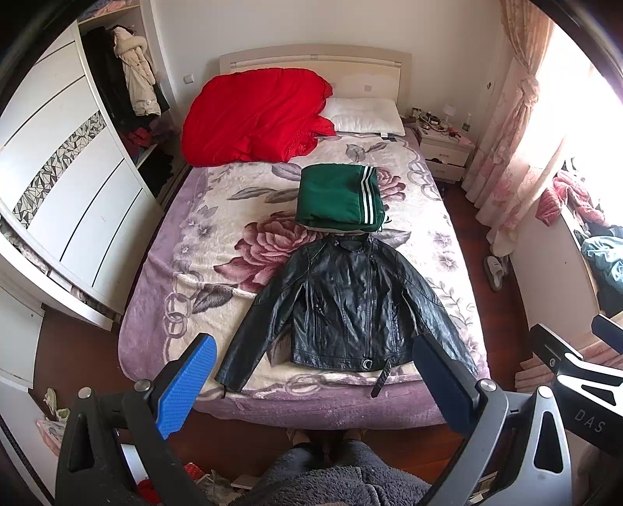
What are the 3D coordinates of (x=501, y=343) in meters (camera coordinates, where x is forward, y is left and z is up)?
(1.055, -1.125, -0.493)

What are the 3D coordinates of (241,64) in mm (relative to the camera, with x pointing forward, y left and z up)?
(1209, 490, 1360)

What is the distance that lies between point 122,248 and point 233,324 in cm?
106.4

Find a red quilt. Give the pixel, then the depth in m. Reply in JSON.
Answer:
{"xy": [253, 117], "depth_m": 1.107}

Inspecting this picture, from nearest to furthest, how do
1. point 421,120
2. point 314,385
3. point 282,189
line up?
point 314,385 → point 282,189 → point 421,120

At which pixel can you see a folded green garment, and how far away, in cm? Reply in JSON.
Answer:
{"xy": [339, 199], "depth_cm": 82.3}

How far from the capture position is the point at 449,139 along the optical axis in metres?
1.393

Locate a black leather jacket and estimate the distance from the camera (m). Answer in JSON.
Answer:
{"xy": [347, 304], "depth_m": 0.748}

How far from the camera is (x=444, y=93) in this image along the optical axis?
50.79 inches

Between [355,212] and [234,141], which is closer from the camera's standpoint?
[355,212]

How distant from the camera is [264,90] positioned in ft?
3.626

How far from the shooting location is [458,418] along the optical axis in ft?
0.226

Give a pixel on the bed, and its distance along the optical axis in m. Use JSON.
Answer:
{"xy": [164, 296], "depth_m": 0.801}

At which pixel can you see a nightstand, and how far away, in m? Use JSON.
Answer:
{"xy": [444, 150], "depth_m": 1.473}

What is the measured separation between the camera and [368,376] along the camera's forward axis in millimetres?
634

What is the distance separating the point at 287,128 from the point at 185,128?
628 mm

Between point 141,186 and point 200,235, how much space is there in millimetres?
847

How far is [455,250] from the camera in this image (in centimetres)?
88.8

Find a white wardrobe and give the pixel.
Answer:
(58, 187)

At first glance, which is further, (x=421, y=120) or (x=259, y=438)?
(x=421, y=120)

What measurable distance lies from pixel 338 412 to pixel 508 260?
154.6cm

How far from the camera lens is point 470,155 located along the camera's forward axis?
151.9 cm

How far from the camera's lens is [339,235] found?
87.8 centimetres
